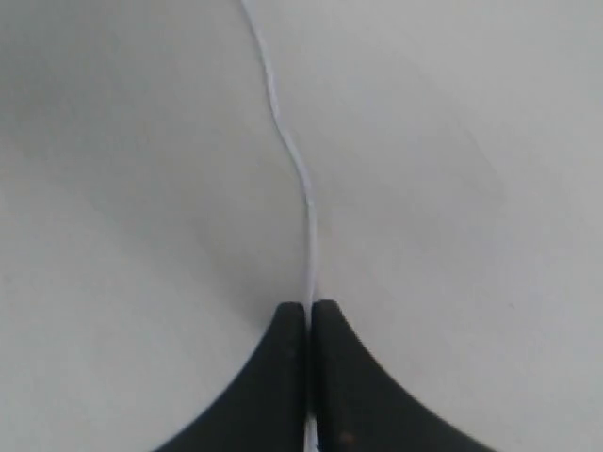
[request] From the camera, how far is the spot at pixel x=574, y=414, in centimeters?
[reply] 12.2 centimeters.
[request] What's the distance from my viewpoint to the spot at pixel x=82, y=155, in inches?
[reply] 6.7 inches.
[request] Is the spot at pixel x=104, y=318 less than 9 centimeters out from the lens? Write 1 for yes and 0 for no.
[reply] 0
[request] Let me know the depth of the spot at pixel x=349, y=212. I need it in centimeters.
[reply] 14.7 centimeters.
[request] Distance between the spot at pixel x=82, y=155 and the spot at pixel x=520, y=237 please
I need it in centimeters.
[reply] 15.1 centimeters.
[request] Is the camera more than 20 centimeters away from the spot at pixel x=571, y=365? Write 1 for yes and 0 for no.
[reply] 0
